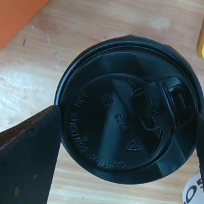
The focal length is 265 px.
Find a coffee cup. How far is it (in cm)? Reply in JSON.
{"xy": [127, 112], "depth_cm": 14.4}
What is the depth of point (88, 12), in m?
0.261
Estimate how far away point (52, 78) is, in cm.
26.7
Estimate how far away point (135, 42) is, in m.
0.141
